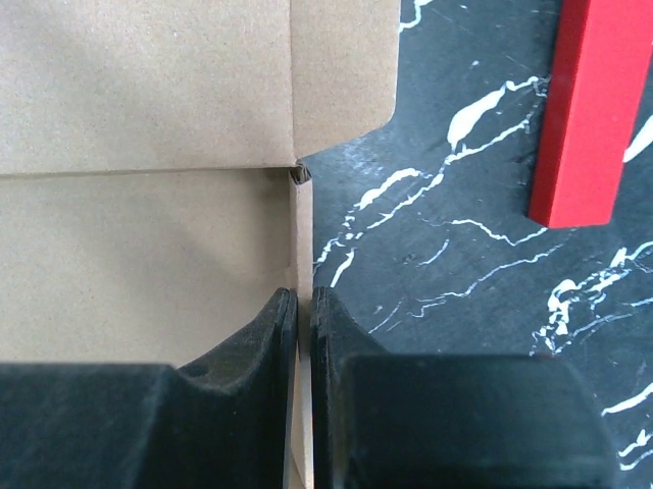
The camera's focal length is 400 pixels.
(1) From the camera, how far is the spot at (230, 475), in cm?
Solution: Approximately 6.0 cm.
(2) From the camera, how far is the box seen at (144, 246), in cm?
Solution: Approximately 13.8 cm.
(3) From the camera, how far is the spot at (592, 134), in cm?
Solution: Approximately 14.6 cm.
